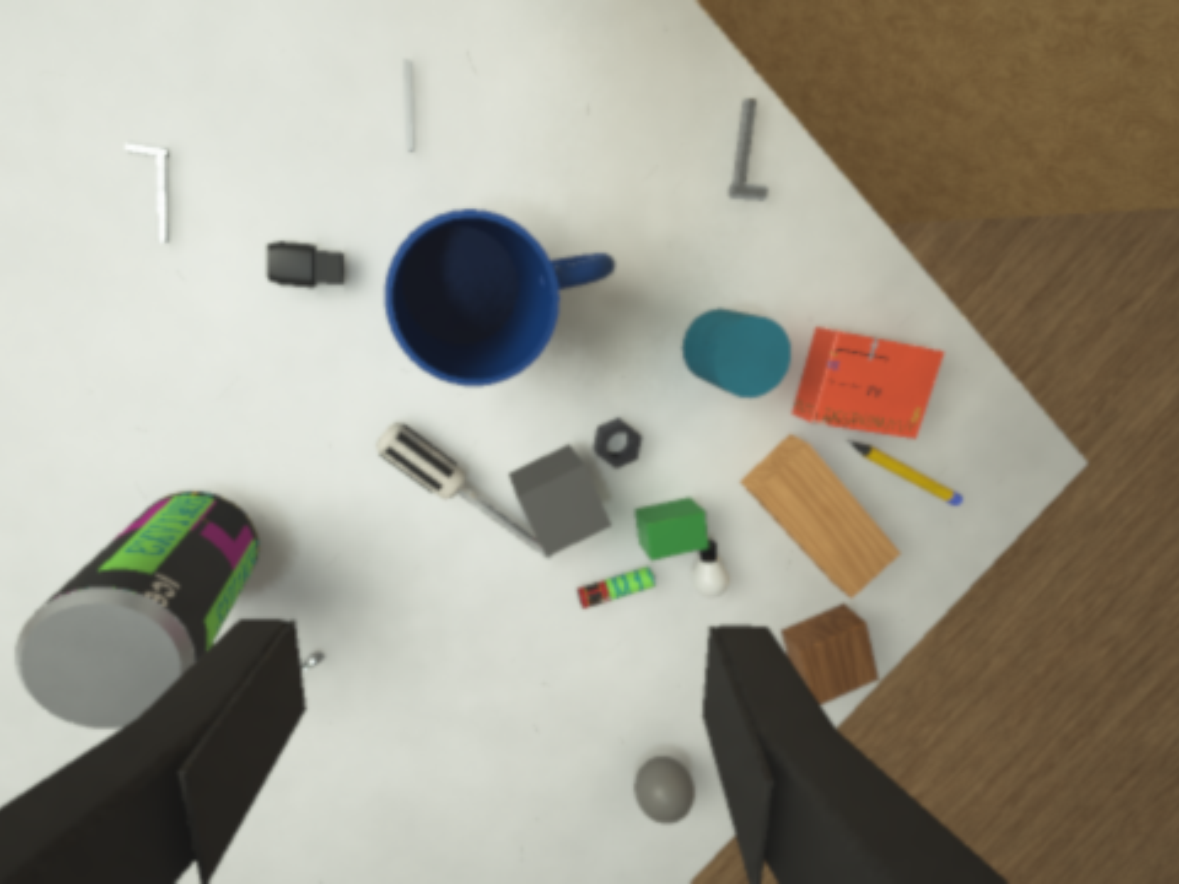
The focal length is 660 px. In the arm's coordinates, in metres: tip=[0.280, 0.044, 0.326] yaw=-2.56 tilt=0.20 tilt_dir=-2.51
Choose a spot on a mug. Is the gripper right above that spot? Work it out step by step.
Mug: pixel (477, 295)
Where the gripper would land: (448, 364)
Error right in the picture ≈ 0.017 m
Error up in the picture ≈ 0.039 m
Picture right, in the arm's axes = (cos(yaw), sin(yaw)) = (cos(-2.56), sin(-2.56)) = (-0.836, -0.549)
Picture up, in the arm's axes = (-sin(yaw), cos(yaw)) = (0.549, -0.836)
Move = error right × picture right + error up × picture up = 0.017 × (-0.836, -0.549) + 0.039 × (0.549, -0.836) = (0.007, -0.042) m
New position = tip + move = (0.280, 0.044) + (0.007, -0.042) = (0.287, 0.002) m
Length of the move = √(0.007² + (-0.042)²) = 0.043 m
Lined up (within 0.02 m)? 0.043 ≥ 0.02, so no
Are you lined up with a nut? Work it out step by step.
Nut: pixel (607, 435)
Where the gripper would land: (448, 364)
Error right in the picture ≈ 0.092 m
Error up in the picture ≈ -0.042 m
Picture right, in the arm's axes = (cos(yaw), sin(yaw)) = (cos(-2.56), sin(-2.56)) = (-0.836, -0.549)
Picture up, in the arm's axes = (-sin(yaw), cos(yaw)) = (0.549, -0.836)
Move = error right × picture right + error up × picture up = 0.092 × (-0.836, -0.549) + (-0.042) × (0.549, -0.836) = (-0.100, -0.015) m
New position = tip + move = (0.280, 0.044) + (-0.100, -0.015) = (0.180, 0.029) m
Length of the move = √((-0.100)² + (-0.015)²) = 0.101 m
Lined up (within 0.02 m)? 0.101 ≥ 0.02, so no
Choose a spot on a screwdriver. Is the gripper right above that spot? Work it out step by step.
Screwdriver: pixel (440, 475)
Where the gripper would land: (448, 364)
Error right in the picture ≈ -0.007 m
Error up in the picture ≈ -0.059 m
Picture right, in the arm's axes = (cos(yaw), sin(yaw)) = (cos(-2.56), sin(-2.56)) = (-0.836, -0.549)
Picture up, in the arm's axes = (-sin(yaw), cos(yaw)) = (0.549, -0.836)
Move = error right × picture right + error up × picture up = -0.007 × (-0.836, -0.549) + (-0.059) × (0.549, -0.836) = (-0.027, 0.053) m
New position = tip + move = (0.280, 0.044) + (-0.027, 0.053) = (0.253, 0.097) m
Length of the move = √((-0.027)² + 0.053²) = 0.059 m
Lined up (within 0.02 m)? 0.059 ≥ 0.02, so no
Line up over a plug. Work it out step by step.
Plug: pixel (303, 266)
Where the gripper would land: (448, 364)
Error right in the picture ≈ -0.071 m
Error up in the picture ≈ 0.055 m
Picture right, in the arm's axes = (cos(yaw), sin(yaw)) = (cos(-2.56), sin(-2.56)) = (-0.836, -0.549)
Picture up, in the arm's axes = (-sin(yaw), cos(yaw)) = (0.549, -0.836)
Move = error right × picture right + error up × picture up = -0.071 × (-0.836, -0.549) + 0.055 × (0.549, -0.836) = (0.090, -0.007) m
New position = tip + move = (0.280, 0.044) + (0.090, -0.007) = (0.370, 0.037) m
Length of the move = √(0.090² + (-0.007)²) = 0.090 m
Lined up before moving (within 0.02 m)? 0.090 ≥ 0.02, so no
